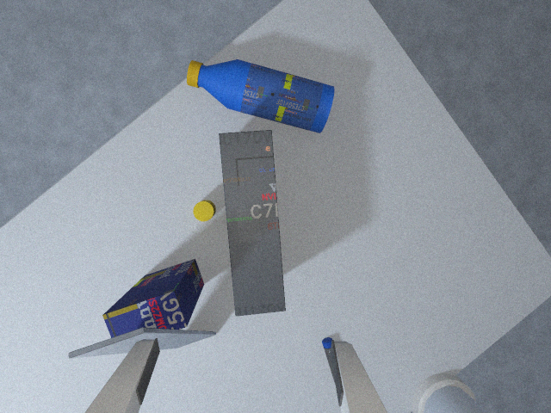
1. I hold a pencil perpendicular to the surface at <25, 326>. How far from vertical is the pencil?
about 0 deg
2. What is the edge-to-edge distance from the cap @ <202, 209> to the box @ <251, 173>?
about 0.8 inches
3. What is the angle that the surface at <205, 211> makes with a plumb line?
about 90 deg
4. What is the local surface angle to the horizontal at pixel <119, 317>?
about 0 deg
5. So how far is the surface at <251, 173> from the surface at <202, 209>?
about 4.6 inches
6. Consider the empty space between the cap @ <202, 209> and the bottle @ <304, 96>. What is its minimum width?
about 4.8 inches
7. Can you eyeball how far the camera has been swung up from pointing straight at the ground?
about 7 deg
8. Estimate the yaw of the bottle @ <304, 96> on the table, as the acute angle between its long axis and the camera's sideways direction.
about 14 deg
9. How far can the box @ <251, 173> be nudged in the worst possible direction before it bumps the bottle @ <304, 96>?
about 1.0 inches
